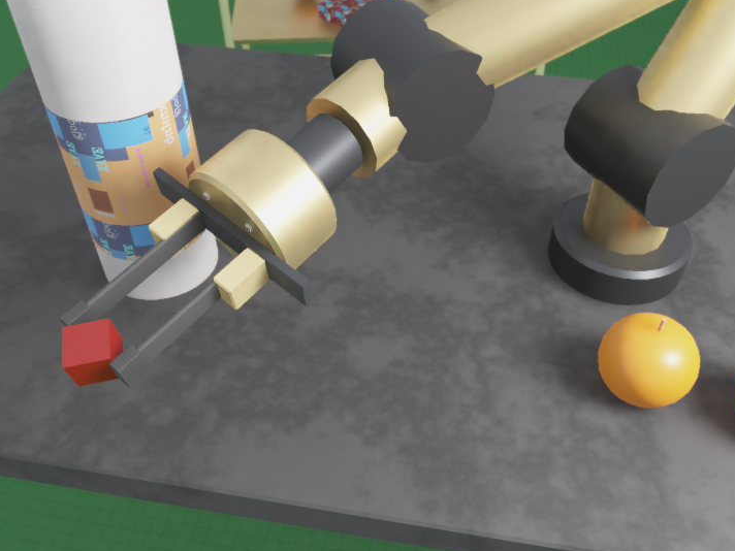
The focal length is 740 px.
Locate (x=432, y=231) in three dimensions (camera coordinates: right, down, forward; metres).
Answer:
(0.054, -0.037, 0.614)

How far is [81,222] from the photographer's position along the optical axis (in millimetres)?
626

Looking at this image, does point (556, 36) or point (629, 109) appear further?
point (629, 109)

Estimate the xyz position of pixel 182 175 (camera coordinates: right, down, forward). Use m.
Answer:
(-0.127, -0.068, 0.506)

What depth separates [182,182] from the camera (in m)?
0.509

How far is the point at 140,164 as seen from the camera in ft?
1.569

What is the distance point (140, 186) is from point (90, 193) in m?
0.037

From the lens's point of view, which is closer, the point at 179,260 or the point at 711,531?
the point at 711,531

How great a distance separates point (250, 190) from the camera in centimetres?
40.2

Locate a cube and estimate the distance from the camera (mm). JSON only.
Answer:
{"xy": [90, 351], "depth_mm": 383}

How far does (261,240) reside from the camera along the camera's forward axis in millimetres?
415

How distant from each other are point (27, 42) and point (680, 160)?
0.399 metres

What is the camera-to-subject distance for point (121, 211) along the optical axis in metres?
0.499

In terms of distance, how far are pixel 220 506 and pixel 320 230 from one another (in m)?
0.183

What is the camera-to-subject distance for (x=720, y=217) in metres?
0.624

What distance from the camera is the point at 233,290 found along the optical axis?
404mm

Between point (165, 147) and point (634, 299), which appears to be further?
point (634, 299)

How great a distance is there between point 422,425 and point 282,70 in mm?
481
